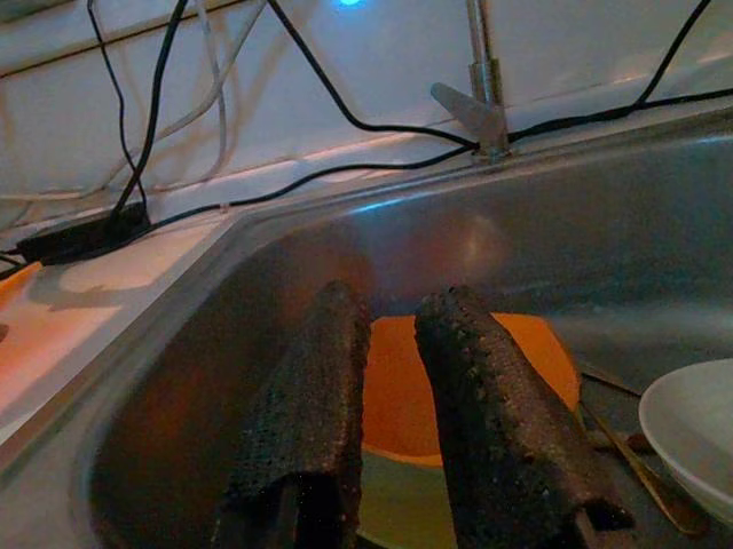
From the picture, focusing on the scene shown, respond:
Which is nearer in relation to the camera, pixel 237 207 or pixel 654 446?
pixel 654 446

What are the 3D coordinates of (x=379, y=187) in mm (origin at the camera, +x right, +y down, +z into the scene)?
(12, -79, 451)

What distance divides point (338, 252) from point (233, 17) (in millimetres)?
257

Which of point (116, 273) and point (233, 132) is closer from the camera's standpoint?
point (116, 273)

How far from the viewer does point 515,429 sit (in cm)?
6.1

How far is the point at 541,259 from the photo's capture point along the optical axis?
0.433 m

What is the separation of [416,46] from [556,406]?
459 millimetres

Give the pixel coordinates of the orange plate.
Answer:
(401, 389)

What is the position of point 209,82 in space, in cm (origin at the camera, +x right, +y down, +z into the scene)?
(-16.8, -19.6, 48.3)

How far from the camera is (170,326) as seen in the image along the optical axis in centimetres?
29.0

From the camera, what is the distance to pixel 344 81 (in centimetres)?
47.6

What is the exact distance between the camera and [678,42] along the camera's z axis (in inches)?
16.57

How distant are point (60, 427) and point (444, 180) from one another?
345mm

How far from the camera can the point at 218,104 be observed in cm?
49.5

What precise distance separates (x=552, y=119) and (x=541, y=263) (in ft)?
0.518

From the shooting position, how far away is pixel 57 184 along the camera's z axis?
55.3 centimetres

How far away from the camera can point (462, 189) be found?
16.51 inches

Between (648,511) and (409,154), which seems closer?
(648,511)
